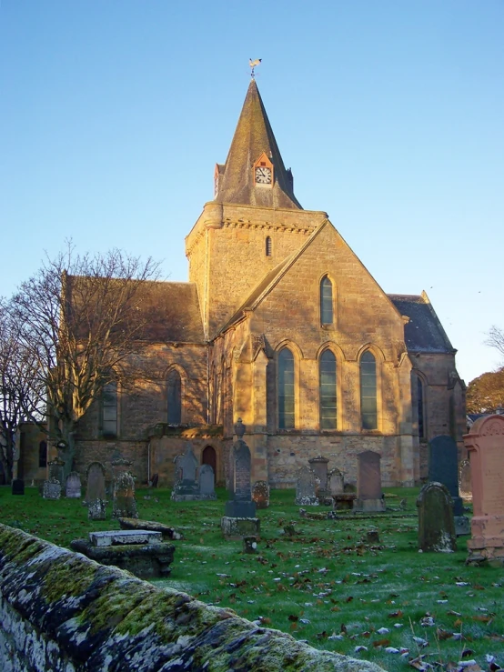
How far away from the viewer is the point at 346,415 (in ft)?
110

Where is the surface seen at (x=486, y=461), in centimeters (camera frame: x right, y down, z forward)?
(368, 197, 1149)

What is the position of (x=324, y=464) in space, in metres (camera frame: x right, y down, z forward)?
(2.66, 4.72, 26.92)

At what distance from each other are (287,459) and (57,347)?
11.8 meters

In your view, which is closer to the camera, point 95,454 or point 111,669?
point 111,669

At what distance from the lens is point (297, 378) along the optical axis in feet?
109

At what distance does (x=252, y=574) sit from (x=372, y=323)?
82.1ft

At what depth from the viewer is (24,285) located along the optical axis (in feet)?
113

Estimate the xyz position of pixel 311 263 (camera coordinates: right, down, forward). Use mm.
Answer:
(2785, -3402, 34188)

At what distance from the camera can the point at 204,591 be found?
29.9 feet

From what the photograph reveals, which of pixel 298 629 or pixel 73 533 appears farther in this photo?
pixel 73 533

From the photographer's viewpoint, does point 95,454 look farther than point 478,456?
Yes

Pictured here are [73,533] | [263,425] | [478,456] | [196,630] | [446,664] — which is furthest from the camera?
[263,425]

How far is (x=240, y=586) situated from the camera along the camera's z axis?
952 centimetres

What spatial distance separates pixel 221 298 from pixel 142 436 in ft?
29.5

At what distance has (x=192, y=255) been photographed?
46719mm

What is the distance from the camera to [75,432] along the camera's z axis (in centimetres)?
3747

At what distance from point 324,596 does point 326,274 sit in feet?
86.8

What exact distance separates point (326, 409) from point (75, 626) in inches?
1221

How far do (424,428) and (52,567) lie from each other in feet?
123

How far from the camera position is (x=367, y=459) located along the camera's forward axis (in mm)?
20969

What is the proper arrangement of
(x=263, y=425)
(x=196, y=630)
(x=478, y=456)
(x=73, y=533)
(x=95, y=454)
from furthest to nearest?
(x=95, y=454) → (x=263, y=425) → (x=73, y=533) → (x=478, y=456) → (x=196, y=630)

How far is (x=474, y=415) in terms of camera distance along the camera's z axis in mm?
58594
